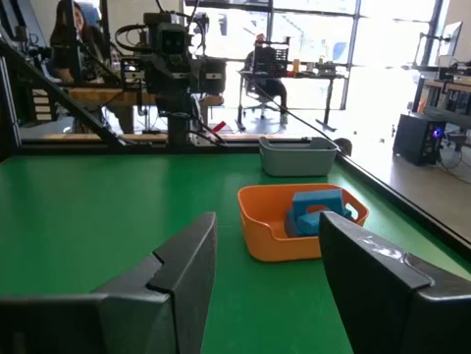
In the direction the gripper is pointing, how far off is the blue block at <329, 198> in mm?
Roughly 256 millimetres.
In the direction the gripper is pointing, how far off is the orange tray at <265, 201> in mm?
Roughly 304 millimetres.
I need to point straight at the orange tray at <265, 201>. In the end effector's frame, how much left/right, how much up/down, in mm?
Right by 16 millimetres; down by 132 millimetres.
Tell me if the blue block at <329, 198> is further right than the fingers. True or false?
True.
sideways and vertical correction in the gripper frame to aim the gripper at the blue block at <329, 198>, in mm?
Right by 90 millimetres; down by 106 millimetres.
